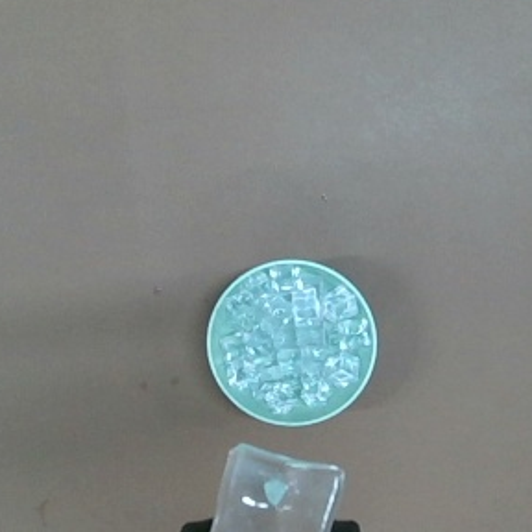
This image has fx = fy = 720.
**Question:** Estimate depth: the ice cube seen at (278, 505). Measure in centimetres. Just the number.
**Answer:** 16.6

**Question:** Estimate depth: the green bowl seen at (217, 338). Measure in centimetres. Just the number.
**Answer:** 57.3

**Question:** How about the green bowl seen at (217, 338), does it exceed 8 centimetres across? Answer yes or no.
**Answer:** yes

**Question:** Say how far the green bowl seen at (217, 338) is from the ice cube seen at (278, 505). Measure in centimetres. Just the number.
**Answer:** 41.3

